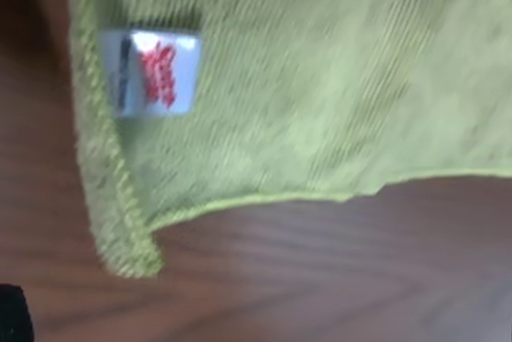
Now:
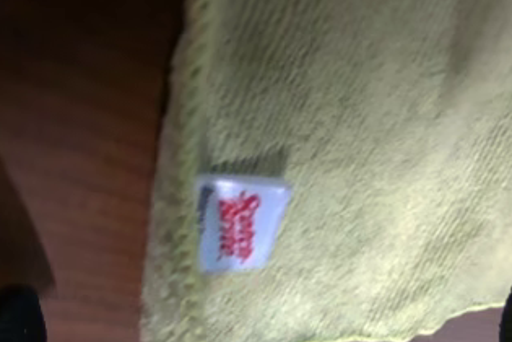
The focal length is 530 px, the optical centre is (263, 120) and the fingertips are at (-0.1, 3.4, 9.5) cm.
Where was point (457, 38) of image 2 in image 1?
out of view
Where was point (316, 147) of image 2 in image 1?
[226, 8]
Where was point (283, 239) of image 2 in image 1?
[212, 94]
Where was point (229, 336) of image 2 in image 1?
[173, 182]
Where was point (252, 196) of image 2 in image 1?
[167, 46]
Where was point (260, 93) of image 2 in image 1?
out of view
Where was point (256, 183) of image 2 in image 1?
[169, 35]
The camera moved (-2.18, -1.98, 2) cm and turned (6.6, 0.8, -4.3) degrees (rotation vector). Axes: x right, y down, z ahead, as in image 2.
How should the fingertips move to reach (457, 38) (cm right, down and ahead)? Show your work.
Match in image 1: out of view, so can't triangulate
Estimated depth ≈ 12.8 cm
Right of the camera = (x - centre x) * depth / focal length = (457 - 263) * 12.8 / 530 = 4.7 cm
Down from the camera = (y - centre y) * depth / focal length = (38 - 120) * 12.8 / 530 = -2.0 cm
From the fingertips = (right, down, depth) - fingertips = (4.7, -2.0, 12.8) - (-0.1, 3.4, 9.5) = (4.8, -5.4, 3.3) cm
Is that point where the fingertips would close? no
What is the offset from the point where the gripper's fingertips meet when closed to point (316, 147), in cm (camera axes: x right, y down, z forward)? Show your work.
Match in image 1: (226, 8)
Lens distortion: small
Without the rotation = (226, 8) rotated by (-6.6, -0.8, 4.3) degrees = (225, 68)
Shift in x = 225 - 316 = -91 px
Pixels from centre = 225 - 263 = -38 px
Depth = (focal length * move right - pixels from centre * move ahead) / shift = (530 * (-2.18) - (-38) * 2) / (-91) = (-1155.4 - (-76)) / (-91) = -1079.4 / (-91) = 11.9 cm
Right of the camera = (x - centre x) * depth / focal length = (316 - 263) * 11.9 / 530 = 1.2 cm
Down from the camera = (y - centre y) * depth / focal length = (147 - 120) * 11.9 / 530 = 0.6 cm
From the fingertips = (right, down, depth) - fingertips = (1.2, 0.6, 11.9) - (-0.1, 3.4, 9.5) = (1.3, -2.8, 2.4) cm
Is that point where the fingertips would close? no
